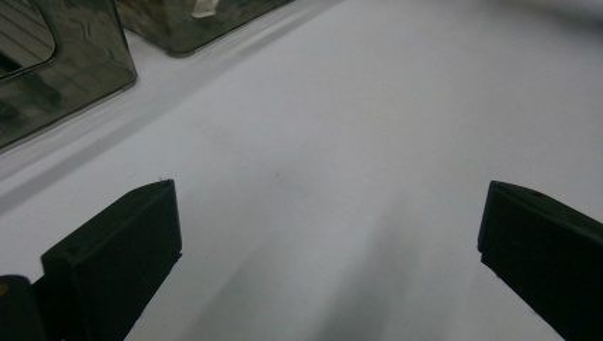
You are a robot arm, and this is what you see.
Of pixel column 196, row 40 and pixel column 7, row 183, the lower depth value goes to pixel column 7, row 183.
The camera depth at pixel column 400, row 311 is 4.9 inches.
In this image, the depth of pixel column 347, row 51 is roughly 9.4 inches.
